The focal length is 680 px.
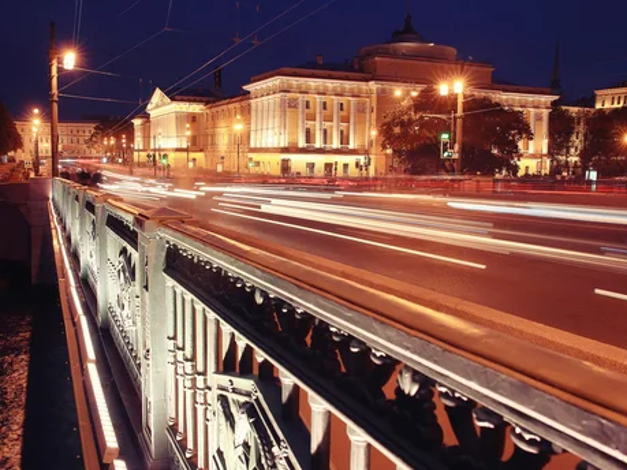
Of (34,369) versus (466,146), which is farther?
(466,146)

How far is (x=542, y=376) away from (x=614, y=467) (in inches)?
7.6

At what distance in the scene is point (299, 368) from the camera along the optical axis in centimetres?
215

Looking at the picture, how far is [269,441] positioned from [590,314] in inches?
294

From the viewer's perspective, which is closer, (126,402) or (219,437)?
(219,437)

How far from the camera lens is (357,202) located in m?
30.4

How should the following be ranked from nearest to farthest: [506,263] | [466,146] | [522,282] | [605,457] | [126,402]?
[605,457]
[126,402]
[522,282]
[506,263]
[466,146]

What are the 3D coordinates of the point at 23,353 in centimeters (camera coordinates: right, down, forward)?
(-893, 364, 2080)

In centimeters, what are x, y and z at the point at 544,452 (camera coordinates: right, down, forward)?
(42, 39, 122)

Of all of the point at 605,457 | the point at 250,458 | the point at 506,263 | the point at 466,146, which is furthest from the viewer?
the point at 466,146

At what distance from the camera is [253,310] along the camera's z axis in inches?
106

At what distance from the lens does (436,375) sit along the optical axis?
142cm

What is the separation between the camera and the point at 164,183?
5091cm

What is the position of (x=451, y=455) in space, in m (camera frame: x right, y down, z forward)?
(0.29, 0.46, 1.41)

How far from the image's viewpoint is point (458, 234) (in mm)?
17559

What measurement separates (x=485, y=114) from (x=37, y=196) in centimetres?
3998

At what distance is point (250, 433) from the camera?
8.65 ft

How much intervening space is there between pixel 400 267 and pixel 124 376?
26.3 ft

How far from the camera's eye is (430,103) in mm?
57560

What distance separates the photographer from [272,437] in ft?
7.84

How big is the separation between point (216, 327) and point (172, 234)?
814 mm

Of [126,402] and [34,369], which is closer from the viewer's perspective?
[126,402]

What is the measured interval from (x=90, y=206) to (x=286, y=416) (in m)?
7.11
